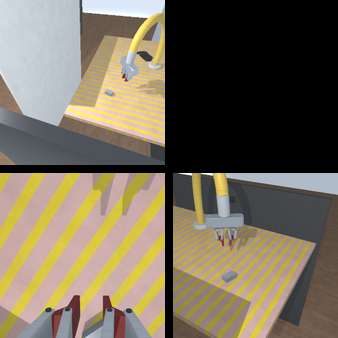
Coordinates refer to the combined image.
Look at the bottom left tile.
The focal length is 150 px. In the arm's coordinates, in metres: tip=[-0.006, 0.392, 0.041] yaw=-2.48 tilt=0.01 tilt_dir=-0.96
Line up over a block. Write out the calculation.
Block: at (93, 333)
Spot straight below the gripper: (95, 276)
Error right in the picture ~ -0.001 m
Error up in the picture ~ -0.086 m
Picture right, in the arm's axes = (cos(yaw), sin(yaw)) = (cos(-2.48), sin(-2.48)) = (-0.789, -0.614)
Picture up, in the arm's axes = (-sin(yaw), cos(yaw)) = (0.614, -0.789)
Move = error right * picture right + error up * picture up = -0.001 * (-0.789, -0.614) + (-0.086) * (0.614, -0.789) = (-0.052, 0.068) m
Target = tip + move = (-0.006, 0.392) + (-0.052, 0.068) = (-0.058, 0.460) m
Length of the move = sqrt((-0.052)**2 + 0.068**2) = 0.086 m
Already lined up (within 0.02 m)? 0.086 >= 0.02, so no
